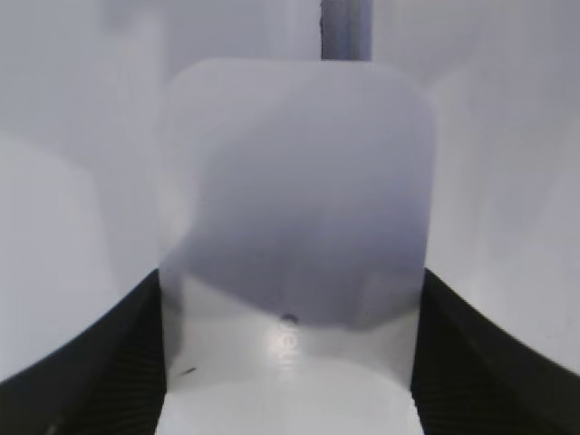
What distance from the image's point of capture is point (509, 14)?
0.549 ft

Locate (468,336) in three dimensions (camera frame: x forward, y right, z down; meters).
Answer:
(0.083, 0.033, 0.025)

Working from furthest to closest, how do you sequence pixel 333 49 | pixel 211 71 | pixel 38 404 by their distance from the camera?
1. pixel 333 49
2. pixel 211 71
3. pixel 38 404

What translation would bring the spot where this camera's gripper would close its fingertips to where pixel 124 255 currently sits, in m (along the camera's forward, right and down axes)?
(0.049, -0.062, -0.005)

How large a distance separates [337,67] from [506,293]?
0.141 meters

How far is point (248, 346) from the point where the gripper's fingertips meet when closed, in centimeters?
1.8

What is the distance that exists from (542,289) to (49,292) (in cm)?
20.1

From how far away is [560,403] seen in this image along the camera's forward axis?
0.062 metres

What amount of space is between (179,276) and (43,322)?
0.098 meters

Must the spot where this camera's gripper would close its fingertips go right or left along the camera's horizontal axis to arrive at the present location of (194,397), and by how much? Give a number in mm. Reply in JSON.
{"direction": "left", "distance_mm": 24}

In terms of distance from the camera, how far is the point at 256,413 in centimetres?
11.6

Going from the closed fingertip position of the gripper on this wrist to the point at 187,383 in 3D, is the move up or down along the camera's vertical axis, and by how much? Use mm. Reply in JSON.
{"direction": "down", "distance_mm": 21}

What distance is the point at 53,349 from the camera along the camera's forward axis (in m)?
0.175

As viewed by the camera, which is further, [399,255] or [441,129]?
[441,129]

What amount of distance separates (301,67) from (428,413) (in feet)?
0.267

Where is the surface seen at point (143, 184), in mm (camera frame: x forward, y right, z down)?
(165, -55, -6)

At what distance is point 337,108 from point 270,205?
0.089 feet

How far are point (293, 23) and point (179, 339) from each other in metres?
0.111

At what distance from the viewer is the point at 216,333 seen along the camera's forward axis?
4.32 inches

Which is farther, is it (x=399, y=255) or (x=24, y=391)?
(x=399, y=255)

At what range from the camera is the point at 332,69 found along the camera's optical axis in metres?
0.100

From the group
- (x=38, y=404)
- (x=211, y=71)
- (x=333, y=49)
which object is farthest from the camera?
(x=333, y=49)

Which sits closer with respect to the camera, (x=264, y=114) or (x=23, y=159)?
(x=264, y=114)

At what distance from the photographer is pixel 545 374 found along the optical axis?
71mm

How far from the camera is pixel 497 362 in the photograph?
0.245 feet

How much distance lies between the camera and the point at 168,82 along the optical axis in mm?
159

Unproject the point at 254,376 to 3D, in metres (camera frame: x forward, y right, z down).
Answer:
(0.113, -0.010, 0.044)
